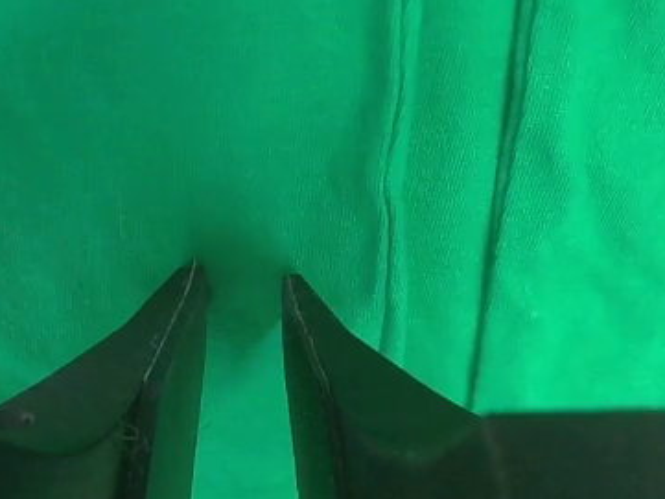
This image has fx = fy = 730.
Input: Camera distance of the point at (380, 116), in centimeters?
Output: 13.6 cm
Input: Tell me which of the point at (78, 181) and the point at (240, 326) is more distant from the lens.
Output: The point at (240, 326)
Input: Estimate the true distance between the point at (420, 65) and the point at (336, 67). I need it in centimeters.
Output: 1.5 cm
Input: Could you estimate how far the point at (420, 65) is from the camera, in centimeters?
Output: 13.2 cm
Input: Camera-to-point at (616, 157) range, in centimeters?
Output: 14.7 cm
